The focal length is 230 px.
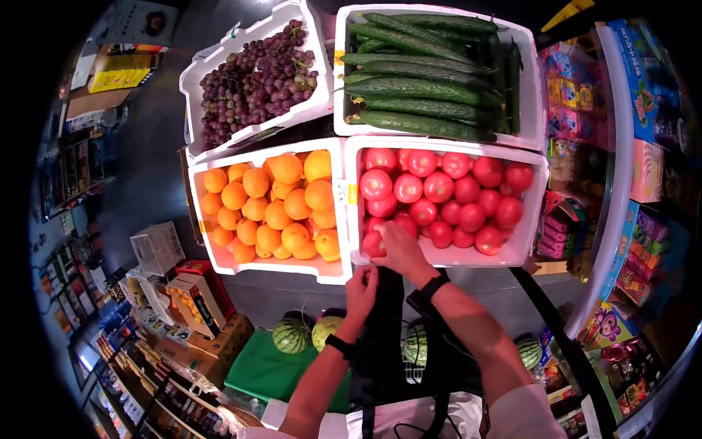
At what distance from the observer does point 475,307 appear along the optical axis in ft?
1.113

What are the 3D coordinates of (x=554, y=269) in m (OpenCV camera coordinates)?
(0.558, 0.125, 0.525)

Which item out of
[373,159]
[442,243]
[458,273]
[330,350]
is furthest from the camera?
[458,273]

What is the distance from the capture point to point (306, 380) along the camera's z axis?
0.323 metres

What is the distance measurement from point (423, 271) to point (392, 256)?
0.246 ft

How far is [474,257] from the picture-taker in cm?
53.6

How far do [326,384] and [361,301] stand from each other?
18.5 cm

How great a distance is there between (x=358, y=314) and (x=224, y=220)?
1.595 feet

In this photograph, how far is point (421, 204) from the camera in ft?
1.771

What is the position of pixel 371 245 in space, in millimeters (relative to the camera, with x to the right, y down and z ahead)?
(-5, 36, 496)

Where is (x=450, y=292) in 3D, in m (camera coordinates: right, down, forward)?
(0.133, 0.110, 0.366)

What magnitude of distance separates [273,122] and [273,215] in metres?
0.249

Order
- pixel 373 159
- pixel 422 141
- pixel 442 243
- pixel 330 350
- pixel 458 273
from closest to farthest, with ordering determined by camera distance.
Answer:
1. pixel 330 350
2. pixel 422 141
3. pixel 373 159
4. pixel 442 243
5. pixel 458 273

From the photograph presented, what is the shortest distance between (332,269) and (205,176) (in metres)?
0.472

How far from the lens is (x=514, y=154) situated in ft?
1.293

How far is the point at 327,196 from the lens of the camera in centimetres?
48.3

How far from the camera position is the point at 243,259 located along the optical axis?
64.5cm

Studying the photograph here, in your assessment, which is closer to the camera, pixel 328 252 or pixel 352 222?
pixel 352 222

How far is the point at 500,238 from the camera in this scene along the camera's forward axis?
1.626 feet

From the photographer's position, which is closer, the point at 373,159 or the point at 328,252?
the point at 373,159

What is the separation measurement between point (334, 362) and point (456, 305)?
24.6 cm

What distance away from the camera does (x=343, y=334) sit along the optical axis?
0.416 m

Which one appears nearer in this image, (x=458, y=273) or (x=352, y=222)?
(x=352, y=222)
